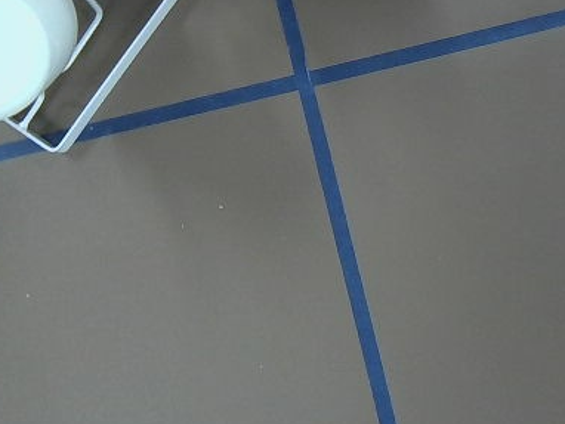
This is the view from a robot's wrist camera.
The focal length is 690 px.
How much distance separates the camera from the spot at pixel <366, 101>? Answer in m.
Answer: 0.413 m
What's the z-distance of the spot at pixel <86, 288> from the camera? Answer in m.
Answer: 0.427 m
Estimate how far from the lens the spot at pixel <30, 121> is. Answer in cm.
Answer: 42.3 cm
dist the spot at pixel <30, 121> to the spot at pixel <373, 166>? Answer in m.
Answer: 0.208 m
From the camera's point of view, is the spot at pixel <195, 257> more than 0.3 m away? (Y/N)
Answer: Y
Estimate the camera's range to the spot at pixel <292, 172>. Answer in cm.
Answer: 41.7 cm
